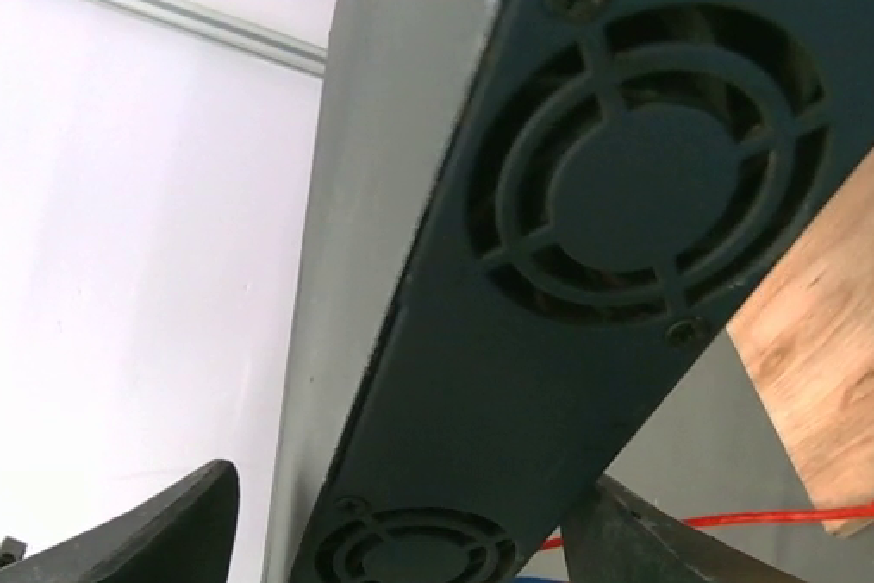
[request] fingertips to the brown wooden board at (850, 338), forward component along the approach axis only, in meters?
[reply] 0.168 meters.
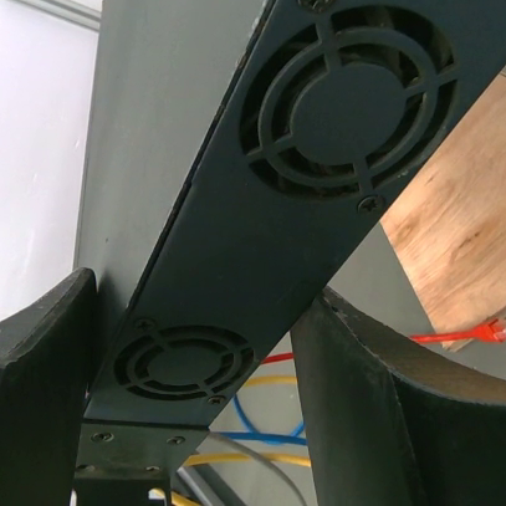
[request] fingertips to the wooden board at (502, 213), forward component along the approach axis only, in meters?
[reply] 0.147 meters.
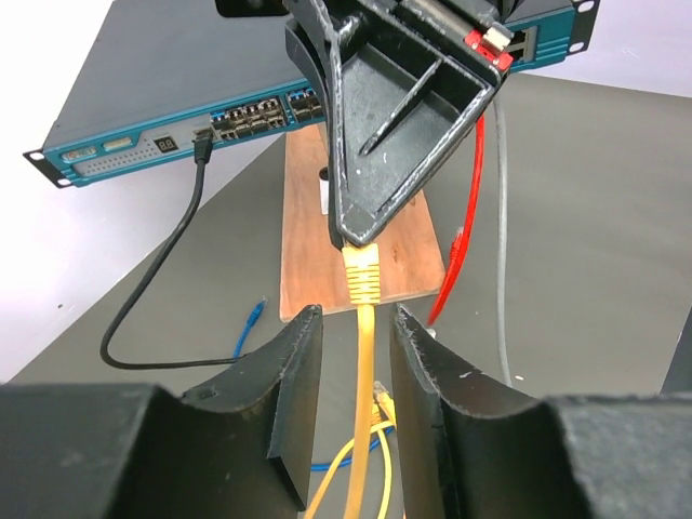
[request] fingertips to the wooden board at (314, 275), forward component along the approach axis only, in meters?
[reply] 0.278 meters.
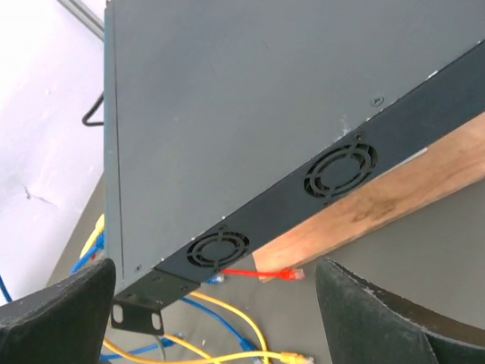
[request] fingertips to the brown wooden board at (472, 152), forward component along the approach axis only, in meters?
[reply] 0.236 meters.
